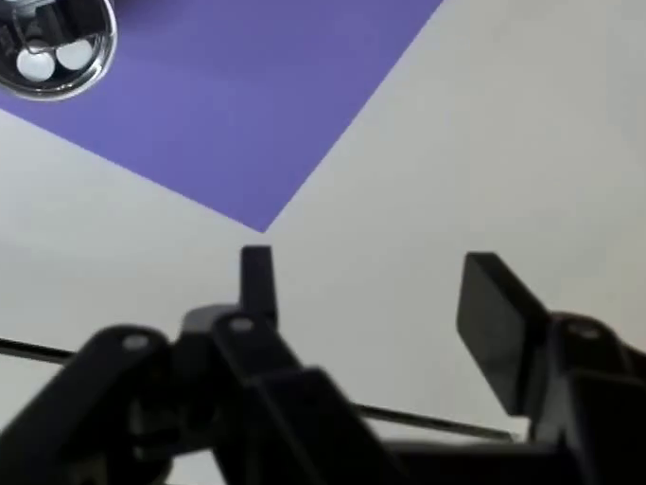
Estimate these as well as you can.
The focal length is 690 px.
sensor-to-spot at pixel 32,314 distance - 0.606 m.
the spot at pixel 173,198 depth from viewpoint - 0.574 m.
depth to the spot at pixel 56,151 - 0.518 m.
